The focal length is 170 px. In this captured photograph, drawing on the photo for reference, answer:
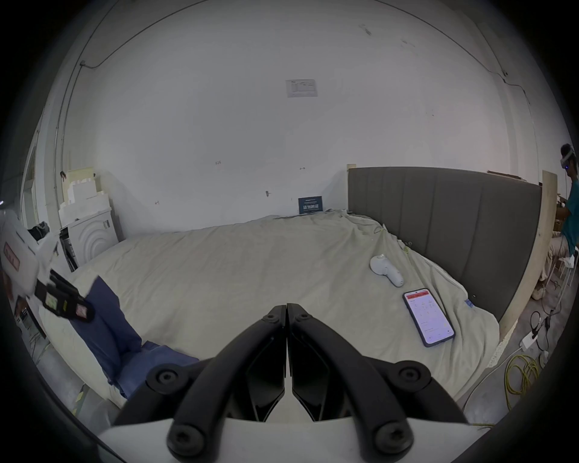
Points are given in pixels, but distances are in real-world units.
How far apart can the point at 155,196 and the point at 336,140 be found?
5.049 ft

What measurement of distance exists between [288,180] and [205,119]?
806mm

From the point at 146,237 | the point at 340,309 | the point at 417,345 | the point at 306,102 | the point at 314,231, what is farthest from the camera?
the point at 146,237

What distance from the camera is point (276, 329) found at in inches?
2.96

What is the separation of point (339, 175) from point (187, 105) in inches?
52.45

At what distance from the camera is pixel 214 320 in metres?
0.356

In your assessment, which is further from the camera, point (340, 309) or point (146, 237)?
point (146, 237)

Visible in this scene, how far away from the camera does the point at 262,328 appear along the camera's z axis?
7.4 centimetres

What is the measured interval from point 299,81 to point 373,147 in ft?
2.484

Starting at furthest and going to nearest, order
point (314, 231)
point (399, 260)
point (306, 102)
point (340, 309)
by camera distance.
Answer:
point (306, 102)
point (314, 231)
point (399, 260)
point (340, 309)

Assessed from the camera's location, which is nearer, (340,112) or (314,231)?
(314,231)

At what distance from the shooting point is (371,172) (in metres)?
0.752

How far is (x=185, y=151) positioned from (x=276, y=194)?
0.805m

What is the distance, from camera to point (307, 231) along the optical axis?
2.721 ft

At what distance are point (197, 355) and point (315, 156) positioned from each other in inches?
49.23

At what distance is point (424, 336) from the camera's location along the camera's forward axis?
22.7 cm

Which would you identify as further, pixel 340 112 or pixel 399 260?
pixel 340 112

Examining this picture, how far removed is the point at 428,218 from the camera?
40.5 centimetres

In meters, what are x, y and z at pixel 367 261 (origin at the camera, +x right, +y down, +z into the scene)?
(0.246, 0.093, 0.506)

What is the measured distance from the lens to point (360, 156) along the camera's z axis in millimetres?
1150

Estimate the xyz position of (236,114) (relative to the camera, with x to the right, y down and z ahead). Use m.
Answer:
(-0.386, -0.846, 1.017)

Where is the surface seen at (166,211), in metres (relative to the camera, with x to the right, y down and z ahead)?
(-1.040, -0.173, 1.205)

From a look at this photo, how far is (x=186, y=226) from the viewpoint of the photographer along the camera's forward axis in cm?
125.3
